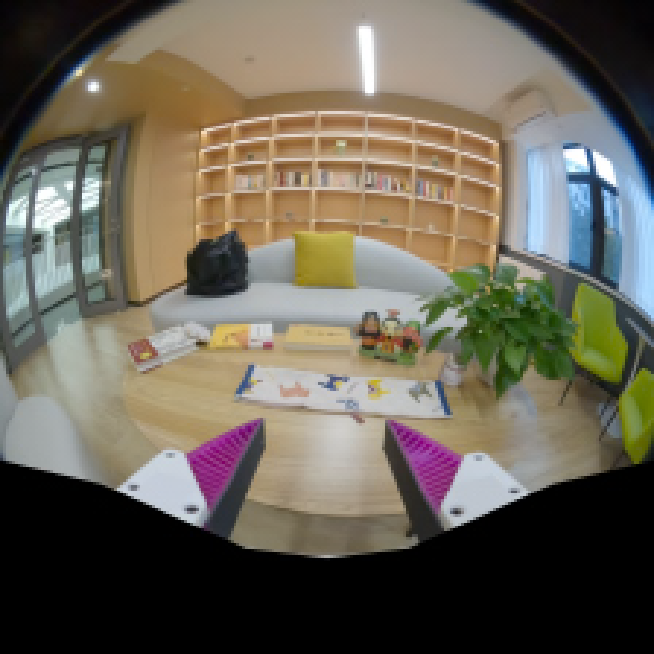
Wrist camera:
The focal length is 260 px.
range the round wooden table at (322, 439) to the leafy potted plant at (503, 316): 0.47 m
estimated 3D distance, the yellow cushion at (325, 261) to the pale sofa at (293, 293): 0.31 m
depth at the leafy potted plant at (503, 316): 0.47 m
